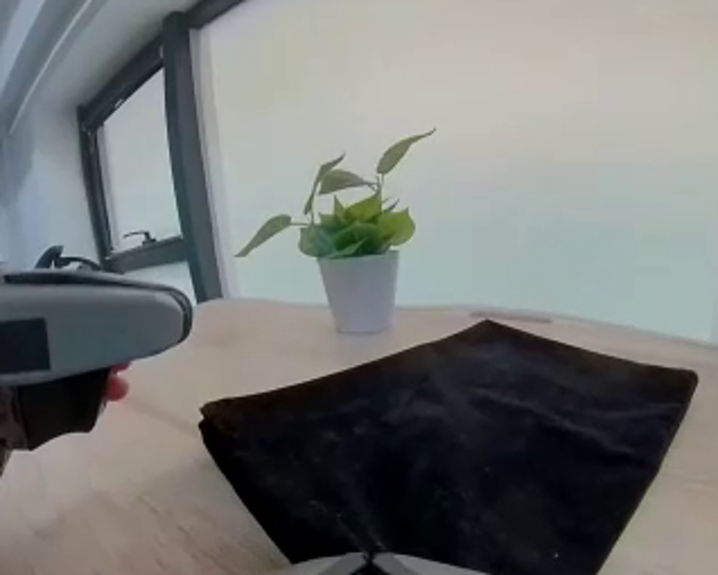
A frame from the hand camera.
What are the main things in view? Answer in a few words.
Potted plant, black cloth, grey and black device, table, windows
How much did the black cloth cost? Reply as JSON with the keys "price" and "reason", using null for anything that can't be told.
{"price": null, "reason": "The price can't be told from the photo."}
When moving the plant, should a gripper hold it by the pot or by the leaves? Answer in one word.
Pot
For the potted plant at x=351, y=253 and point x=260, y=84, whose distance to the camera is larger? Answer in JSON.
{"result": "point x=260, y=84"}
